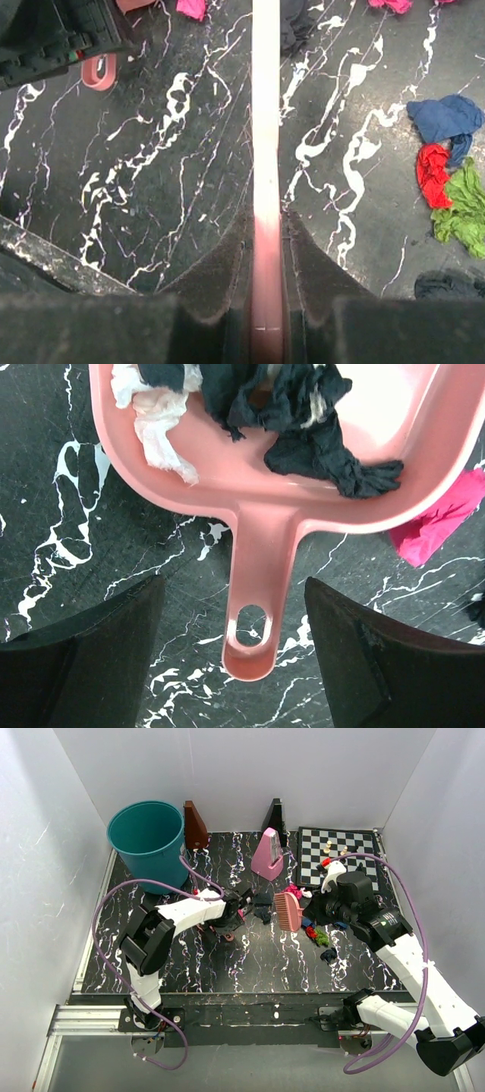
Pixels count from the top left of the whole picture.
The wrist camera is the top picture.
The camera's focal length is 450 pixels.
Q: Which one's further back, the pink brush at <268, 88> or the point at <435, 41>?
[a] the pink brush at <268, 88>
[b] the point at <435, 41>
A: b
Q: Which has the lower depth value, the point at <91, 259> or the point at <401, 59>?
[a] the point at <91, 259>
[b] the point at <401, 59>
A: b
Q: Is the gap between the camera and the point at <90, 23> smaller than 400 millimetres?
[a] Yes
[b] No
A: a
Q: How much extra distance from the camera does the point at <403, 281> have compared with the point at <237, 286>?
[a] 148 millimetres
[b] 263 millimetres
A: b
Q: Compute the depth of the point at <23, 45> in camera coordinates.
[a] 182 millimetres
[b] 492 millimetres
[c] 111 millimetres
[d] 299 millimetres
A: d
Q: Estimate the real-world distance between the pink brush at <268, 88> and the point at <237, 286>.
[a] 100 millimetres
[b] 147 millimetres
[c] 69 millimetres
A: c
